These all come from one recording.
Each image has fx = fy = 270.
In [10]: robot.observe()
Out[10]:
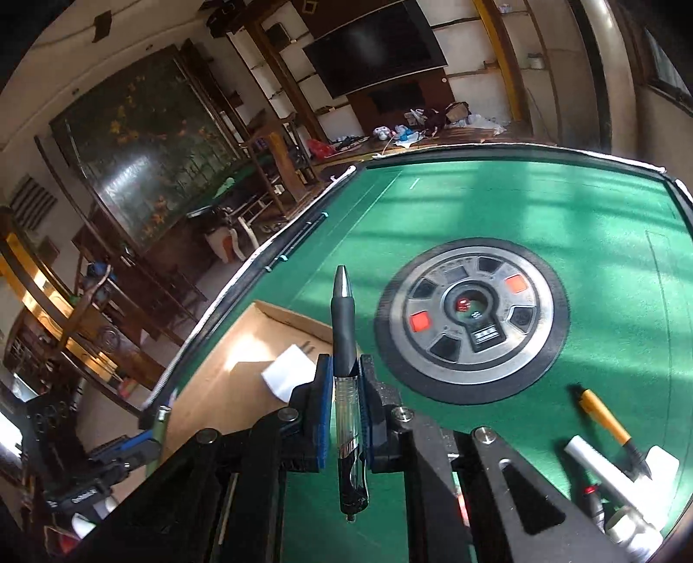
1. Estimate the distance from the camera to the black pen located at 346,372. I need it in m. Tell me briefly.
0.125m from the camera.
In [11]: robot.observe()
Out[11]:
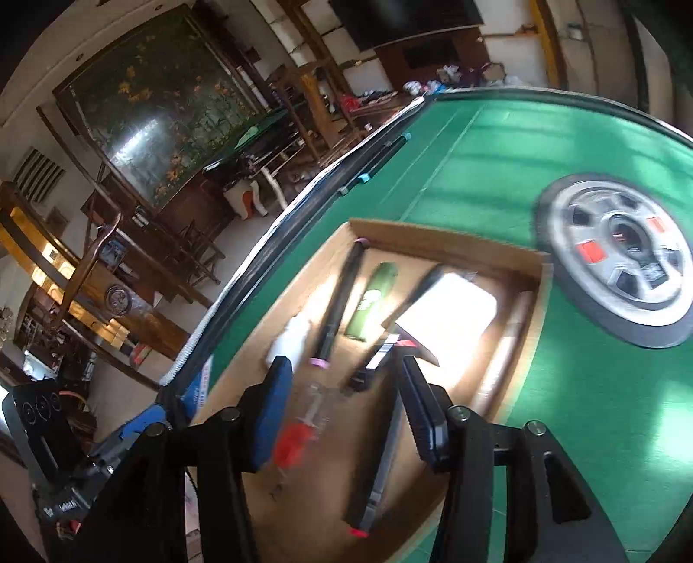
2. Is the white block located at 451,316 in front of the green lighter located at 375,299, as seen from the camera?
yes
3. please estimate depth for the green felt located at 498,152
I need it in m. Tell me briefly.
Looks like 0.290m.
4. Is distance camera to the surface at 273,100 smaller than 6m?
yes
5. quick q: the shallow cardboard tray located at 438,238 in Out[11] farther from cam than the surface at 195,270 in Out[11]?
no
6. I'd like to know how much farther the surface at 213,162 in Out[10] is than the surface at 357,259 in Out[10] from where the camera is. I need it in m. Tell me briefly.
My estimate is 2.338m.
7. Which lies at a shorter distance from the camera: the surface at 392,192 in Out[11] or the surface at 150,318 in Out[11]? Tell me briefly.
That's the surface at 392,192 in Out[11].
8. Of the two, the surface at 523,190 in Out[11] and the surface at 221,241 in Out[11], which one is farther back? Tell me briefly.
the surface at 221,241 in Out[11]
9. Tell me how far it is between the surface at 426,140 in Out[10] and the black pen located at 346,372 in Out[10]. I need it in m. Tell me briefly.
They're about 2.171m apart.
